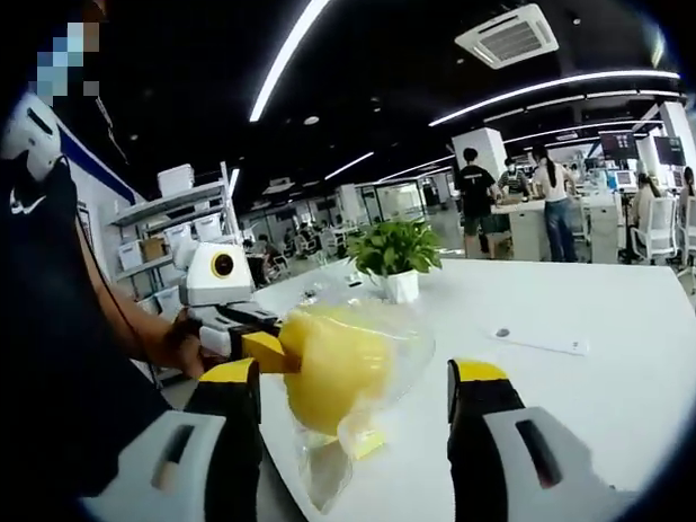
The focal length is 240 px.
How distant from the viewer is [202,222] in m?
1.99

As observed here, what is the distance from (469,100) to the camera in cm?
293.9

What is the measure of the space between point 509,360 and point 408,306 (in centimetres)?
48.7

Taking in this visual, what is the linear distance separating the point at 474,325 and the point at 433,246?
0.34 m

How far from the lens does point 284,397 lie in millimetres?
505

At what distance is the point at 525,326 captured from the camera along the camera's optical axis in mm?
501

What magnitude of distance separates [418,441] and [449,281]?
0.81 metres

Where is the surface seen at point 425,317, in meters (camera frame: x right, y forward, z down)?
(0.258, 0.754, 0.190)

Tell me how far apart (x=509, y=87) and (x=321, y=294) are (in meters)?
3.94

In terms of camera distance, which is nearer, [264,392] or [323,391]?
[323,391]

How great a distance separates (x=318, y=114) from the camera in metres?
3.10

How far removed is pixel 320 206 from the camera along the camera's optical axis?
641.2 cm

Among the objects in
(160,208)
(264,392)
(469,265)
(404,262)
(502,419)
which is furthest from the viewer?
(160,208)

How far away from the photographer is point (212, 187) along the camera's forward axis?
78.17 inches

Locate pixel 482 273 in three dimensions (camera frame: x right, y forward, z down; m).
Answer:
(0.627, 0.983, 0.059)

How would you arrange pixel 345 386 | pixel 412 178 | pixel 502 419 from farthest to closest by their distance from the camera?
pixel 412 178, pixel 345 386, pixel 502 419

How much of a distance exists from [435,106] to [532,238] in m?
2.64

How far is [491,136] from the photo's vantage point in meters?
4.10

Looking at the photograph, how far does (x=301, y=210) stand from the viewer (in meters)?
6.28

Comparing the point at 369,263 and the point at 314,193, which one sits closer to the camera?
the point at 369,263

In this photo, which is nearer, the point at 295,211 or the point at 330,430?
the point at 330,430

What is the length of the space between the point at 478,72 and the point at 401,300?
10.826 feet

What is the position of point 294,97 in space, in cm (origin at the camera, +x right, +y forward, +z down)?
(-70.4, 248.4, -210.1)
